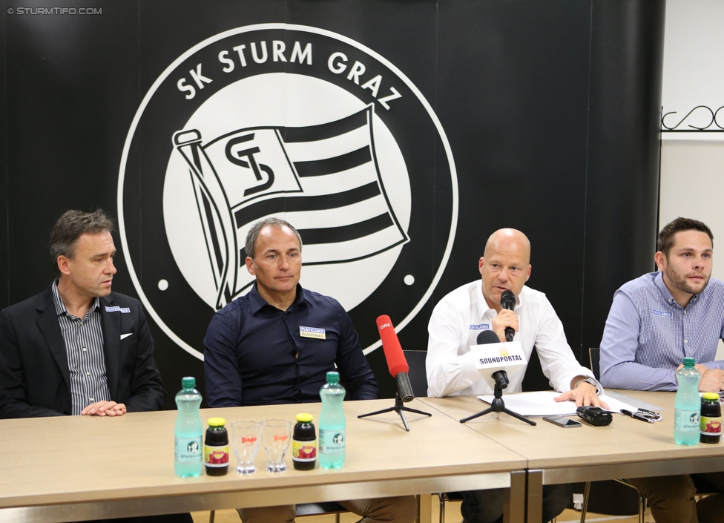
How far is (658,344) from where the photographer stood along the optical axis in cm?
300

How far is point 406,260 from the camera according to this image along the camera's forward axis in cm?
396

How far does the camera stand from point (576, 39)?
3947 mm

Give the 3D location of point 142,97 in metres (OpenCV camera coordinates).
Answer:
(-1.22, -0.91, 3.76)

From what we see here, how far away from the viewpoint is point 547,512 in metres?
2.49

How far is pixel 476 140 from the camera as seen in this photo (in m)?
3.97

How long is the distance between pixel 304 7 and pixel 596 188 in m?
1.98

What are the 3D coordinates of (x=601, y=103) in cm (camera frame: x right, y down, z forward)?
(139, -92, 394)

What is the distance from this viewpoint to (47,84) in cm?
371

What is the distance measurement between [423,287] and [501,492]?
67.5 inches

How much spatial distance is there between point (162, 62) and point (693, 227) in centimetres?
286

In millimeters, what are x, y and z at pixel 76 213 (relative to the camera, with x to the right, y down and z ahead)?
(-1147, -194, 2721)

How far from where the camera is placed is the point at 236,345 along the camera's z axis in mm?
2820

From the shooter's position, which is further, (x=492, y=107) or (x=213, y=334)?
(x=492, y=107)

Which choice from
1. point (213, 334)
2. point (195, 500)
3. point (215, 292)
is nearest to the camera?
point (195, 500)

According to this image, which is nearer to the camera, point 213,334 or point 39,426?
point 39,426

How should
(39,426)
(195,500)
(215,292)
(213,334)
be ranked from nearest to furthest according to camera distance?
(195,500) < (39,426) < (213,334) < (215,292)

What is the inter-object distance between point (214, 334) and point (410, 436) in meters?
1.06

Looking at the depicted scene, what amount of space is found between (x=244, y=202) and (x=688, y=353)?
7.88ft

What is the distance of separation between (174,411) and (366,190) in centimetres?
192

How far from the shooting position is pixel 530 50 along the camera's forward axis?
3957mm

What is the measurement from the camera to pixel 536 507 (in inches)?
74.1

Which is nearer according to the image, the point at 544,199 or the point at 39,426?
the point at 39,426
